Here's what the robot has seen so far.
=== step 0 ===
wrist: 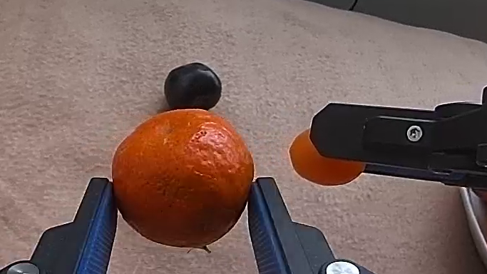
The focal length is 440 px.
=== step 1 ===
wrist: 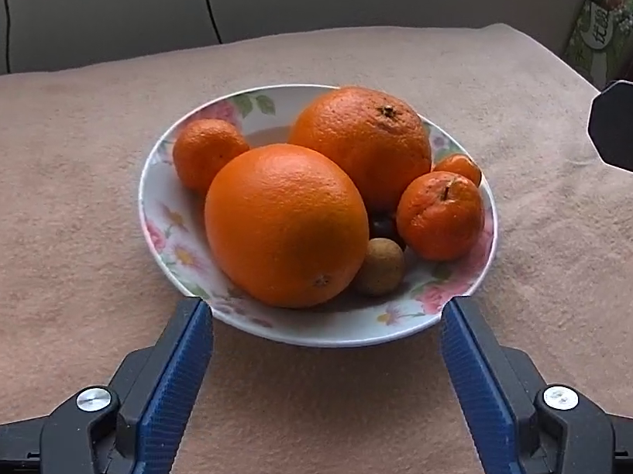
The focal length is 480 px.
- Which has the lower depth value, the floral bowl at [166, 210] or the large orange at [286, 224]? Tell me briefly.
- The large orange, it seems.
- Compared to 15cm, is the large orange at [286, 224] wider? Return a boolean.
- False
